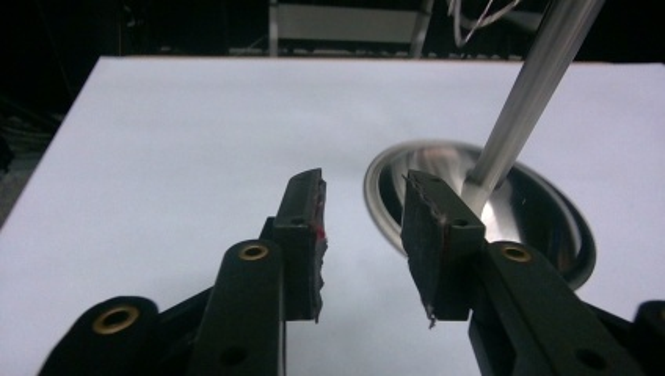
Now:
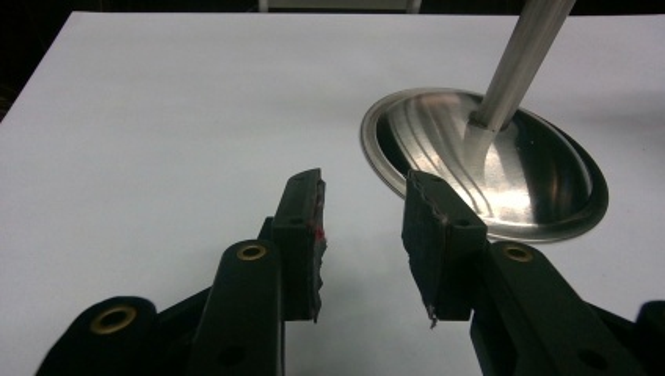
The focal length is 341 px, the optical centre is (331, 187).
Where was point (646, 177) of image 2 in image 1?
[634, 236]
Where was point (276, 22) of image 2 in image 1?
[286, 68]
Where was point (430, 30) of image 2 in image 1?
[433, 78]
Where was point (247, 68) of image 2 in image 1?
[259, 116]
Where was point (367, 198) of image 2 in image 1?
[368, 253]
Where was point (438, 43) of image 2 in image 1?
[440, 92]
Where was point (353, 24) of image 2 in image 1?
[360, 71]
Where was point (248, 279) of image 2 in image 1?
on the gripper
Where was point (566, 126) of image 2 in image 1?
[560, 181]
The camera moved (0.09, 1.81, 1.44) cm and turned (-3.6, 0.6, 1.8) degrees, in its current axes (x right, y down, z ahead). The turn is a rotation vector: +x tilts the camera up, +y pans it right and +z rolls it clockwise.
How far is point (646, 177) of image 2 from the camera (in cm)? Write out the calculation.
In image 1: (634, 236)
Lens distortion: small
Corrected for the turn = (634, 236) rotated by (3.6, -0.6, -1.8) degrees = (627, 205)
Shift in y = 205 − 177 = 28 px
Pixels from centre = 205 − 187 = 18 px
Depth = (focal length × move down − pixels from centre × move ahead) ÷ shift = (341 × 1.81 − 18 × 1.44) ÷ 28 = (617.21 − 25.92) ÷ 28 = 591.29 ÷ 28 = 21.1 cm
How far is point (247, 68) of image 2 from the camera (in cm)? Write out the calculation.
In image 1: (259, 116)
Lens distortion: small
Corrected for the turn = (259, 116) rotated by (3.6, -0.6, -1.8) degrees = (252, 96)
Shift in y = 96 − 68 = 28 px
Pixels from centre = 96 − 187 = -91 px
Depth = (focal length × move down − pixels from centre × move ahead) ÷ shift = (341 × 1.81 − (-91) × 1.44) ÷ 28 = (617.21 − (-131.04)) ÷ 28 = 748.25 ÷ 28 = 26.7 cm
